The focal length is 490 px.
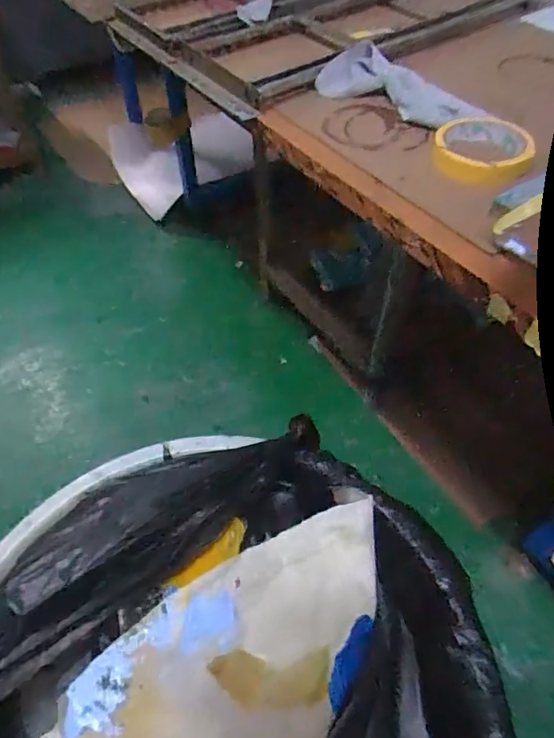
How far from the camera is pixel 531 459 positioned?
3.287 ft

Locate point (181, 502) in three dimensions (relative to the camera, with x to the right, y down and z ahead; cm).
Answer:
(-9.3, 13.1, 48.3)

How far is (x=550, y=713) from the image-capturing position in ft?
2.861

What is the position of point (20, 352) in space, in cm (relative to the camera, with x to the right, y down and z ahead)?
(-80.9, -5.1, 155.9)

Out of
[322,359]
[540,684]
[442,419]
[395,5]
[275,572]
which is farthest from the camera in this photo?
[322,359]

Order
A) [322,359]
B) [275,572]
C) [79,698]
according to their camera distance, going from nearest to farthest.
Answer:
[79,698], [275,572], [322,359]

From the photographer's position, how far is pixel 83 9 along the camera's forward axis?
34.60 inches

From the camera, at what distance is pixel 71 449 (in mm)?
1205

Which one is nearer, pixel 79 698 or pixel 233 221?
pixel 79 698

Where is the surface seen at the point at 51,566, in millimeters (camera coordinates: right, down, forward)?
(-197, 173, 431)

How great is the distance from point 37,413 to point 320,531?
1075 mm

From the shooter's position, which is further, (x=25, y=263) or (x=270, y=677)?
(x=25, y=263)

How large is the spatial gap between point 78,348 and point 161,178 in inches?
28.48

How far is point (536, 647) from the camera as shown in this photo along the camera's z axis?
91.1 centimetres

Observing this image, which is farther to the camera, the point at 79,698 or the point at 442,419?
the point at 442,419

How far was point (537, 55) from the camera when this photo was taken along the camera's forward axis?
0.668 meters

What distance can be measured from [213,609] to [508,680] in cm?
78.8

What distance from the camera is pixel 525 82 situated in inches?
24.47

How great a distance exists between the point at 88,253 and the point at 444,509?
1.544 metres

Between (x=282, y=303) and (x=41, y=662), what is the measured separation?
1140mm

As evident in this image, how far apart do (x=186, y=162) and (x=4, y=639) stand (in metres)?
1.767

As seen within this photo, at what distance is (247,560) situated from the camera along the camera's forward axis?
1.410 ft

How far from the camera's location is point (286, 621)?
41.7 cm
